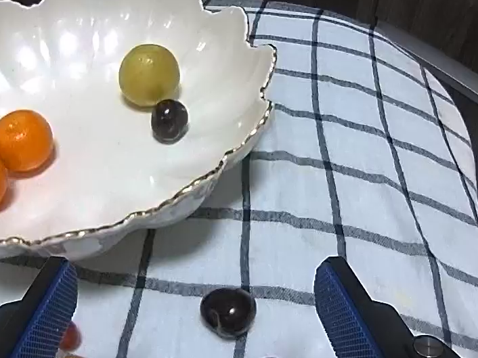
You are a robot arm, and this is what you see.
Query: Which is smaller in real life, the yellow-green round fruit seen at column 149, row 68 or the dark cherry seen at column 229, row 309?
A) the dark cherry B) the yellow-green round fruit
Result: A
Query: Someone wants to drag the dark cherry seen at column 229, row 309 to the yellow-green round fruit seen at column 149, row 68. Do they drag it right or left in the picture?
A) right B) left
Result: B
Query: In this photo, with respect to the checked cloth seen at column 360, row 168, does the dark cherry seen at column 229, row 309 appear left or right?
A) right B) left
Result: B
